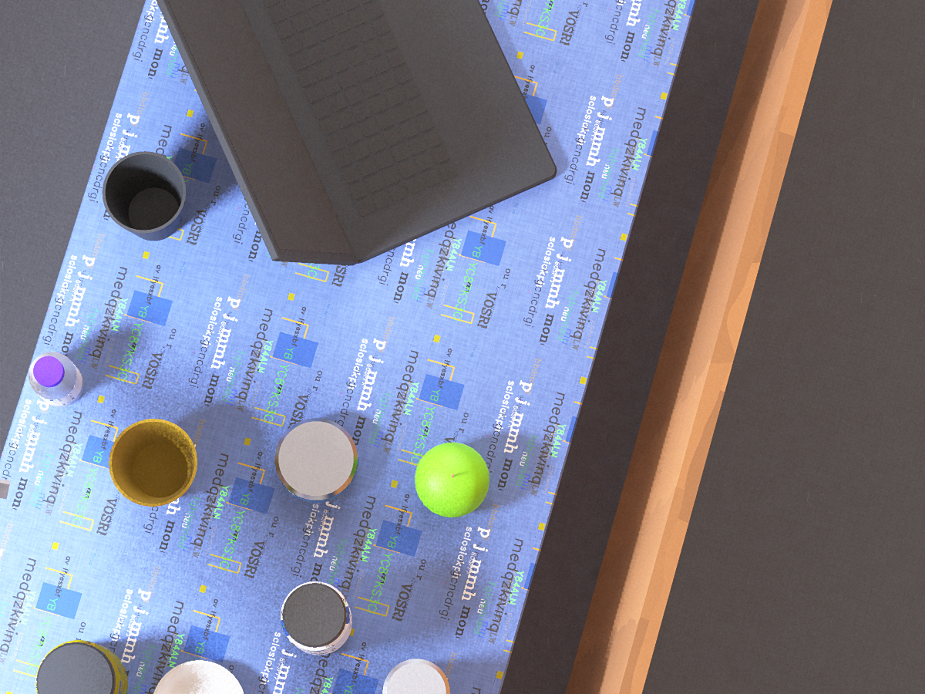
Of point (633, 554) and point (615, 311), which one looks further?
point (615, 311)

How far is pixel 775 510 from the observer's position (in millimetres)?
3580

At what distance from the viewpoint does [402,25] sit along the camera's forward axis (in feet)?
9.403

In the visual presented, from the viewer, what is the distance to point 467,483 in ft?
8.974

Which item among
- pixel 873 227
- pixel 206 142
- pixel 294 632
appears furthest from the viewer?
pixel 873 227

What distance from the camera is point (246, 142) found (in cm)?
268.6

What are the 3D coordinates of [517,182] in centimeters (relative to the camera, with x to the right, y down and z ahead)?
(5.8, -17.3, 284.2)

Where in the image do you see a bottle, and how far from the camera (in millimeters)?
[55, 379], 2714 millimeters

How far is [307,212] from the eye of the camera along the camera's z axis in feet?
9.030

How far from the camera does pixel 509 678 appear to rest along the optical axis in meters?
3.541

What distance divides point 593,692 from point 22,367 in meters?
1.075

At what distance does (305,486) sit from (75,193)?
3.280ft

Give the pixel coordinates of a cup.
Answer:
[153,463]

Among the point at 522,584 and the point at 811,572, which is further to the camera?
the point at 811,572

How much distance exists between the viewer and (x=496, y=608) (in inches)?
109.62

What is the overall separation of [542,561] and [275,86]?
961 mm

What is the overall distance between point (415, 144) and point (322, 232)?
0.156 meters

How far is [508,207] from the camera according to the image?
285.0 cm

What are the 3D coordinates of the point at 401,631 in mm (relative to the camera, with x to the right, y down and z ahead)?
(-63, 292, 2779)
